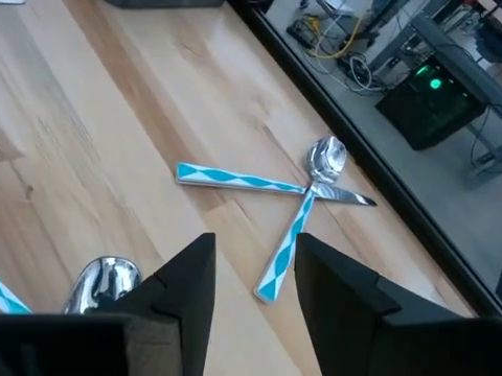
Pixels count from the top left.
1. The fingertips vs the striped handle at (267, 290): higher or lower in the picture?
The fingertips are higher in the picture.
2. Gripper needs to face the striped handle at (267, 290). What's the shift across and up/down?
1.8 cm to the right and 9.4 cm down.
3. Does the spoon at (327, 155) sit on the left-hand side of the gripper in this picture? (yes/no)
no
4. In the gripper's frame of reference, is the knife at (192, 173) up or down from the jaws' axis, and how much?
The up/down offset of the knife at (192, 173) from the tool axis, in the end effector's frame, is 2.5 cm down.
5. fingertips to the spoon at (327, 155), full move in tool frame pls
The gripper should go 9.3 cm to the right, 3.3 cm down and 23.7 cm forward.
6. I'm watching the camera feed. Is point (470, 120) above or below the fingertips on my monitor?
In the image, point (470, 120) is above the fingertips.
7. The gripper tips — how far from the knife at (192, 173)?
About 15.7 cm from the knife at (192, 173).
